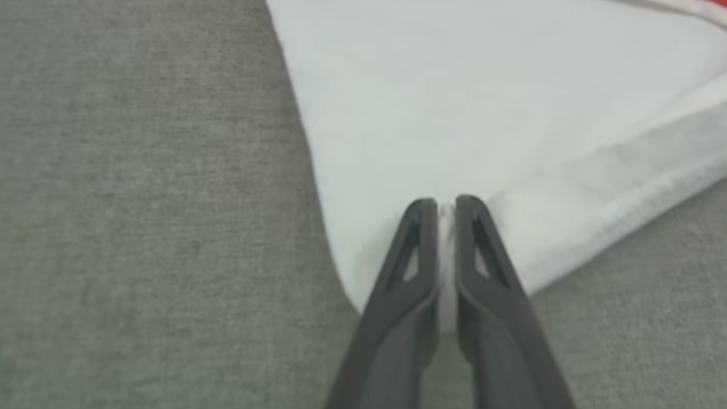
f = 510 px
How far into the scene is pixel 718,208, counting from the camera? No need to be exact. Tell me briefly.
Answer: The distance between the lens and pixel 718,208 is 5in.
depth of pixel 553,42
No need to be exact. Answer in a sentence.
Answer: From where the picture was taken, pixel 553,42 is about 5in away.
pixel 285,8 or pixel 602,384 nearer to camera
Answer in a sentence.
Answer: Between pixel 285,8 and pixel 602,384, the one that comes first in depth is pixel 602,384.
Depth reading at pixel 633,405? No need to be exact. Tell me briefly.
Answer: From the lens, pixel 633,405 is about 4in away.
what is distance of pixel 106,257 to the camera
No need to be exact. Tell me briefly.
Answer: Judging by eye, pixel 106,257 is 5in from the camera.
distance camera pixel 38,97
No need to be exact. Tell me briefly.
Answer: The distance between the lens and pixel 38,97 is 6in.
